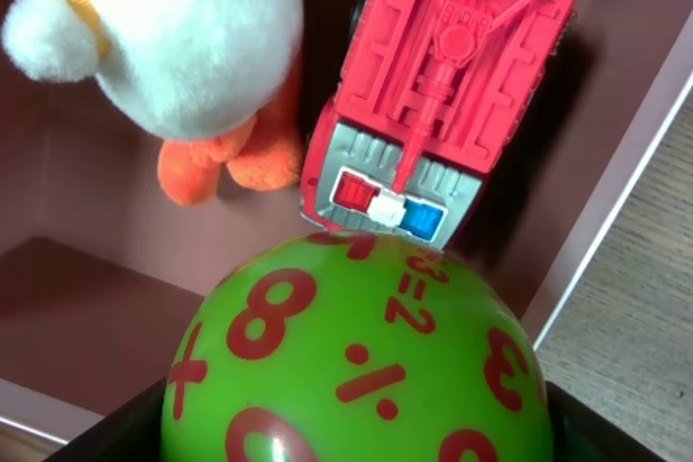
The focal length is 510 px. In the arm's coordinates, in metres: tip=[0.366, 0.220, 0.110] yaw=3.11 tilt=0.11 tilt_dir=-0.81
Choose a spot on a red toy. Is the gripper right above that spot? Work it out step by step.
Red toy: pixel (462, 14)
Spot straight below the gripper: (392, 199)
Error right in the image ≈ 0.017 m
Error up in the image ≈ 0.069 m
Image right, in the arm's axes = (cos(yaw), sin(yaw)) = (cos(3.11), sin(3.11)) = (-1.000, 0.032)
Image up, in the arm's axes = (-sin(yaw), cos(yaw)) = (-0.032, -1.000)
Move = error right · image right + error up · image up = 0.017 · (-1.000, 0.032) + 0.069 · (-0.032, -1.000) = (-0.019, -0.068) m
New position = tip + move = (0.366, 0.220) + (-0.019, -0.068) = (0.347, 0.152) m
Length of the move = √((-0.019)² + (-0.068)²) = 0.071 m
Lined up (within 0.02 m)? 0.071 ≥ 0.02, so no
